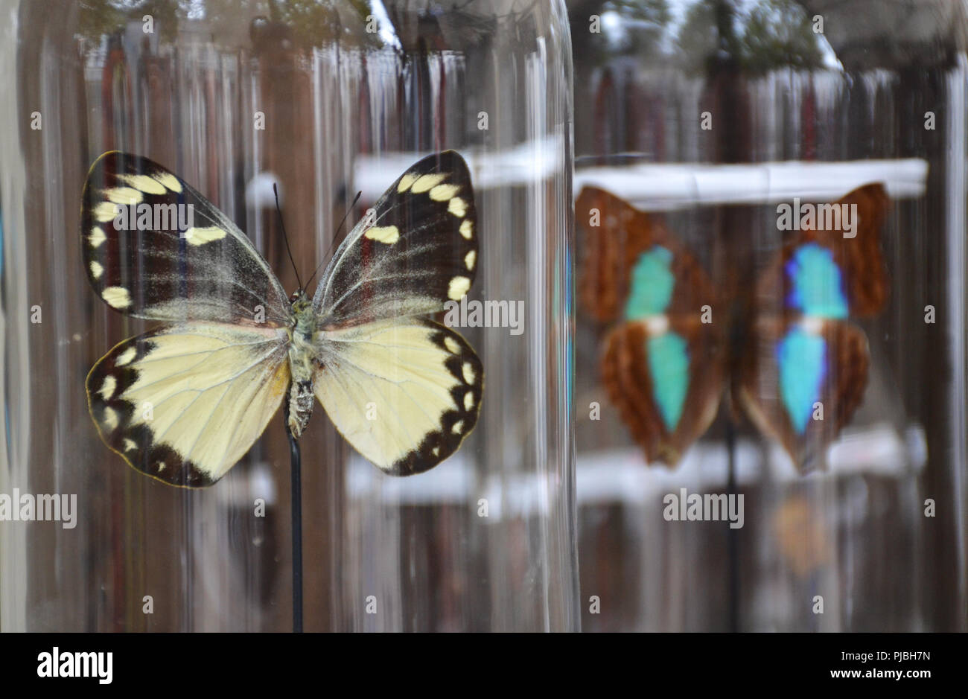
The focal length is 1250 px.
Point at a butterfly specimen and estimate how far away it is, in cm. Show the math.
Position in the image: (278, 334)
Endpoints: (95, 290), (470, 345)
Apparent size = √((470 - 95)² + (345 - 290)²) = 379 px
Actual size ≈ 6.1 cm
Depth = focal length · actual size / apparent size = 1250 · 6.1 / 379 = 20.1 cm
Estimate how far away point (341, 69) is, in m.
0.204
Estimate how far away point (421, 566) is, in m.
0.210
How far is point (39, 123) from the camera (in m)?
0.204
